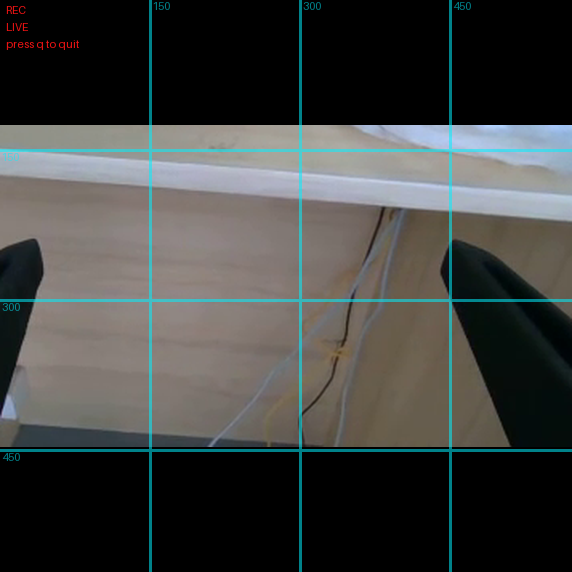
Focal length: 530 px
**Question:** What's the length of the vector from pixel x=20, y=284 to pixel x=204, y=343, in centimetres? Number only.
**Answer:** 94.1

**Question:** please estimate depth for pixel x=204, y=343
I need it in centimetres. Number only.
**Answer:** 103.7

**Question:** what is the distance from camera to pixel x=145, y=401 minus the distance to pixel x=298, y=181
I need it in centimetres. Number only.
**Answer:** 79.4

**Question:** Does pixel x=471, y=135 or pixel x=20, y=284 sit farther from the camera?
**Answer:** pixel x=471, y=135

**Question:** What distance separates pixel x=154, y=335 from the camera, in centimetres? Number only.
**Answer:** 101.8

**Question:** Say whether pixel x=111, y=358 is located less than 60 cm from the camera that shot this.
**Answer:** no

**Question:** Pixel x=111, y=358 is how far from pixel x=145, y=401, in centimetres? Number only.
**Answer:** 14.9

